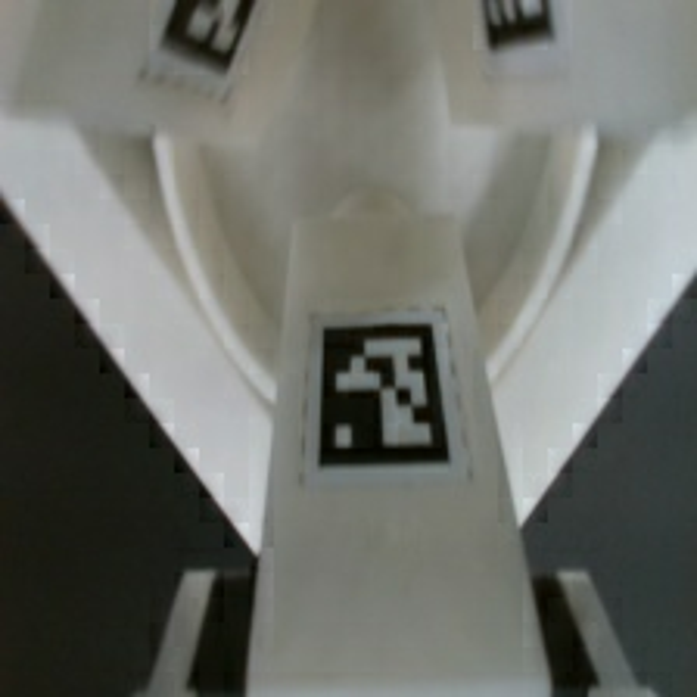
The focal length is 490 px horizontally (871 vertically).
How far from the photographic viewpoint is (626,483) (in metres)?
0.15

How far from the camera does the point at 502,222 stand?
0.414 feet

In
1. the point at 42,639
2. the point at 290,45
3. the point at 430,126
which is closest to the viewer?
the point at 290,45

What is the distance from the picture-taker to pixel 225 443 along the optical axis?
4.94 inches

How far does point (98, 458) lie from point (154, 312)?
6.2 cm

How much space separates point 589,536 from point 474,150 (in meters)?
0.08

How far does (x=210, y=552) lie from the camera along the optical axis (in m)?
0.17

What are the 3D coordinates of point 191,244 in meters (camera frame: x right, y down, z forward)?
(-0.039, -0.013, 0.118)

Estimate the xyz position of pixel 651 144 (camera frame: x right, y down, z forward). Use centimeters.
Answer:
(6.3, -2.4, 10.5)

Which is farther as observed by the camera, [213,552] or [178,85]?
[213,552]

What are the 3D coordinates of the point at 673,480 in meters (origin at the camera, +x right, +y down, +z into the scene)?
(0.097, 0.024, 0.150)

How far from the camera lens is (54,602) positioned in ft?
0.58

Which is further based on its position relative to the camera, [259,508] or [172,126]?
[259,508]

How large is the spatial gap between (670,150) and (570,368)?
33 mm

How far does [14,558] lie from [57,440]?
35 mm

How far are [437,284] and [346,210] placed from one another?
0.05 metres

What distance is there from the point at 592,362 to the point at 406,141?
0.179 feet

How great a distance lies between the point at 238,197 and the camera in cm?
13.2

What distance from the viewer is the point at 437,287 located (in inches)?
3.51

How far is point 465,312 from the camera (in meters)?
0.09

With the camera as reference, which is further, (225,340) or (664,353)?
(664,353)

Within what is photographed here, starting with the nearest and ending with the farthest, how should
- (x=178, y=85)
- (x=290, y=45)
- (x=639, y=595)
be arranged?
1. (x=178, y=85)
2. (x=290, y=45)
3. (x=639, y=595)

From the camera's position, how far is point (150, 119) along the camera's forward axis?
0.07 meters
